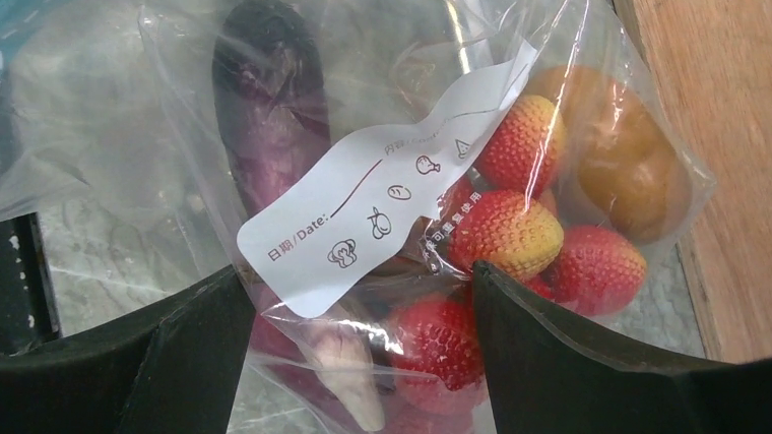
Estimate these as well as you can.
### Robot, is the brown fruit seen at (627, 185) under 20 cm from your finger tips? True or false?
true

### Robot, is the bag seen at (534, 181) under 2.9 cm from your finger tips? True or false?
false

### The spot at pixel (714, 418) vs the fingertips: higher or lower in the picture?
lower

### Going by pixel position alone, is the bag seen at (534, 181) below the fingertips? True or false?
false

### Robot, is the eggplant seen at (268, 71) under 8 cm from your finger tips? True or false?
false

